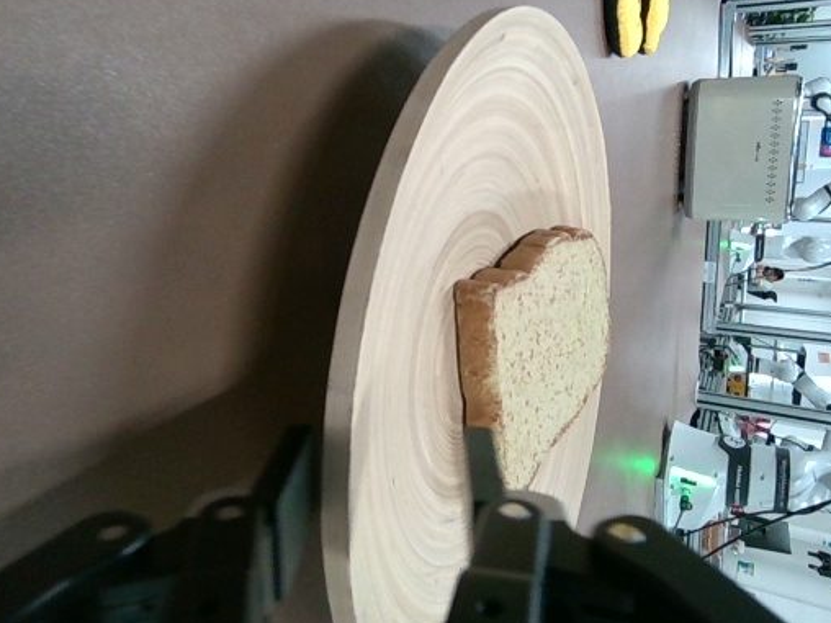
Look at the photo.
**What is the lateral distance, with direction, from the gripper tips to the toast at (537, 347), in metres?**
0.06 metres to the right

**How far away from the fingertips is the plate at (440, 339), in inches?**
4 inches

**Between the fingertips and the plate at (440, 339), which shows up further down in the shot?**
The fingertips

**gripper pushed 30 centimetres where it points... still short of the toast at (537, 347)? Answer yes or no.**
No

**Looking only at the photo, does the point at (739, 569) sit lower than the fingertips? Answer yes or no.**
Yes

